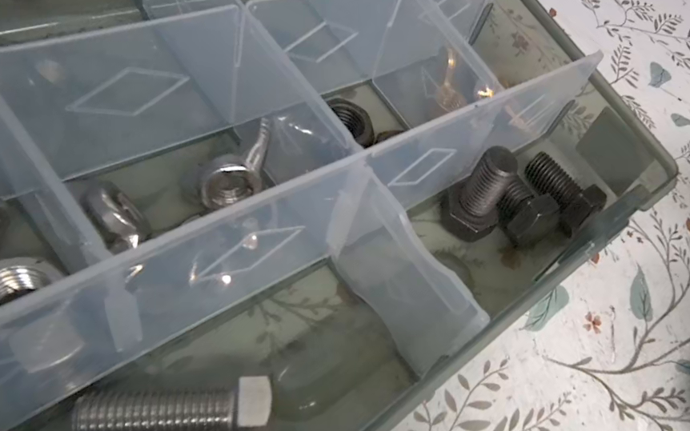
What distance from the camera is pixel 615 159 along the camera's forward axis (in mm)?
250

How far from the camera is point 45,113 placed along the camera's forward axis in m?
0.18

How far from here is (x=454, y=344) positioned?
6.62 inches

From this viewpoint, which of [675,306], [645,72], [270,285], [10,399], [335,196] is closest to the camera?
[10,399]

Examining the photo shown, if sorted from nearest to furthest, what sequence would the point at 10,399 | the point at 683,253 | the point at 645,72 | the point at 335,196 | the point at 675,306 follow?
1. the point at 10,399
2. the point at 335,196
3. the point at 675,306
4. the point at 683,253
5. the point at 645,72

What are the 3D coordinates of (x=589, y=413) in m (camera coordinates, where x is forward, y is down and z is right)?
(0.204, 0.078, 0.102)

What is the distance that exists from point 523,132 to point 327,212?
0.12 m

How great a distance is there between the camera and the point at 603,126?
251mm

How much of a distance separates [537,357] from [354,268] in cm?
8.6

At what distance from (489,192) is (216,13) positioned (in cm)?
11.0

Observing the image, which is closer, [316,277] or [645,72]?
[316,277]

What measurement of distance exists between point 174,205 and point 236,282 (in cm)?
4.8

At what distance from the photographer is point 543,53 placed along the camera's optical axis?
0.27m

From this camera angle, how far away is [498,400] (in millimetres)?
199

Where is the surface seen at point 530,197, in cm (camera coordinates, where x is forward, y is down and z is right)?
(23.2, -0.8, 8.4)

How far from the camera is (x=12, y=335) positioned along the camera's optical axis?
0.13 m

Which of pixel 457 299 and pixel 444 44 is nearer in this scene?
pixel 457 299

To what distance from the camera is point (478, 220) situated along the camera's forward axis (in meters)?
0.23

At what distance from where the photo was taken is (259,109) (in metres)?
0.21

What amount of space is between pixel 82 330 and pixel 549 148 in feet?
0.73

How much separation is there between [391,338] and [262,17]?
11.3 cm

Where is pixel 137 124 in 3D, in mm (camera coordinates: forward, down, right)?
(208, -27, -65)

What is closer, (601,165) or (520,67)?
(601,165)
